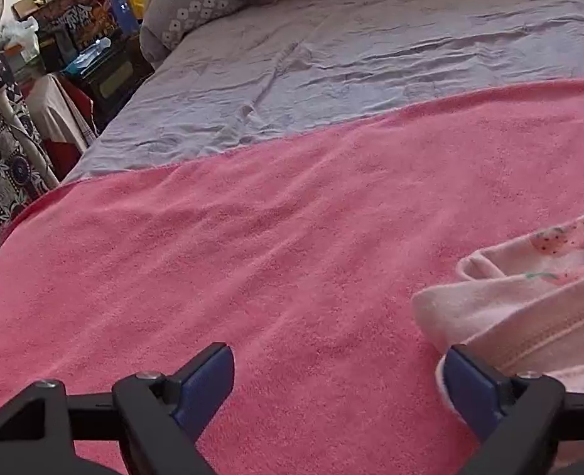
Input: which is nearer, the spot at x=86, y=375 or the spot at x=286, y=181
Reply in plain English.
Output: Of the spot at x=86, y=375 and the spot at x=286, y=181, the one in front from the camera's view is the spot at x=86, y=375.
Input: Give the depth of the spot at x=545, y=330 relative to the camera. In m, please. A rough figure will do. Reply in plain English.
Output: The estimated depth of the spot at x=545, y=330 from the camera is 0.14 metres.
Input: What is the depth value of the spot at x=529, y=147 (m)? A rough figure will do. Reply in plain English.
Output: The distance between the lens and the spot at x=529, y=147 is 0.28 metres.
